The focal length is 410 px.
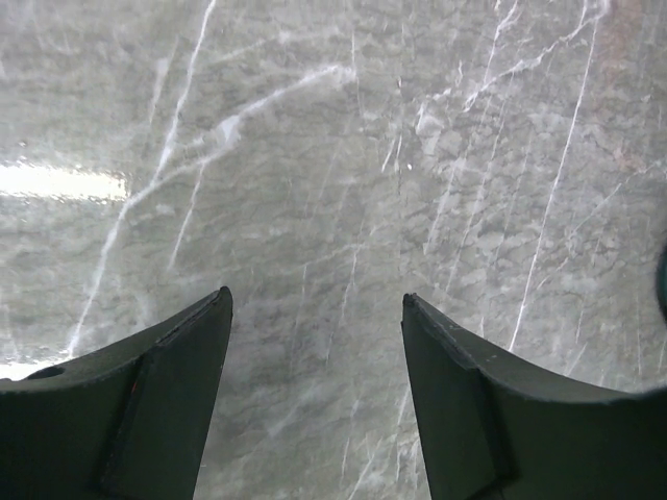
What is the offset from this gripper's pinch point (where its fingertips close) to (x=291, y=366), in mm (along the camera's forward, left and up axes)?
(89, 18, -49)

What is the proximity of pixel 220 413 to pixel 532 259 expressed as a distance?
0.260m

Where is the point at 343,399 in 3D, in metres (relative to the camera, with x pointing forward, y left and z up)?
(0.253, -0.007, -0.091)

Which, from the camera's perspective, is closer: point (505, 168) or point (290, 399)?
point (290, 399)

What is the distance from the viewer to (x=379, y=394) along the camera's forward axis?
0.869 feet

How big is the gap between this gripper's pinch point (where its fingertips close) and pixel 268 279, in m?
0.088

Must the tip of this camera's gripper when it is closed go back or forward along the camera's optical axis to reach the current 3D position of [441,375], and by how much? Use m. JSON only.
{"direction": "back", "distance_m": 0.050}

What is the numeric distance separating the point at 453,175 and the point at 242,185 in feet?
0.502

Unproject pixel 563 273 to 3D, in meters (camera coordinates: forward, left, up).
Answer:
(0.345, -0.197, -0.018)

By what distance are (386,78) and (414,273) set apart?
13.0cm

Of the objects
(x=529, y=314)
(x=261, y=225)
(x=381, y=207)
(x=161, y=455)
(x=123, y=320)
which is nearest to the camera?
(x=161, y=455)

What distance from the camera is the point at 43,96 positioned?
0.185 metres

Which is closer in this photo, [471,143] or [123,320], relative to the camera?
[123,320]

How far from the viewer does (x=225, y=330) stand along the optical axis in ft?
0.476

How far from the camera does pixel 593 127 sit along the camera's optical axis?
1.195 ft

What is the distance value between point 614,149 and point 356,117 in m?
0.278

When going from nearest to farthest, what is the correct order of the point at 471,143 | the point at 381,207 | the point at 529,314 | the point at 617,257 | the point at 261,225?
the point at 261,225, the point at 381,207, the point at 471,143, the point at 529,314, the point at 617,257

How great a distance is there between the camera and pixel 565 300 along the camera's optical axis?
346mm

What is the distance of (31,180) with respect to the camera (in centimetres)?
18.3

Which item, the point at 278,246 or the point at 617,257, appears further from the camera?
the point at 617,257

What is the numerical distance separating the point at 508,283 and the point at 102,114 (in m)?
0.291

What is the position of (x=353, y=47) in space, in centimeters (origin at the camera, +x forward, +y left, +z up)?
(25.6, -1.4, 13.0)

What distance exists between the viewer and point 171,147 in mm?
209

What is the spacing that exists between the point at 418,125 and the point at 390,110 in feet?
0.078

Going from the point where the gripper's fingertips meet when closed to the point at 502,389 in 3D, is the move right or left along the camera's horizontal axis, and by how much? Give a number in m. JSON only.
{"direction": "right", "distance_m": 0.034}

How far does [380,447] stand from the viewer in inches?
10.44

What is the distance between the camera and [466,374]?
0.081 metres
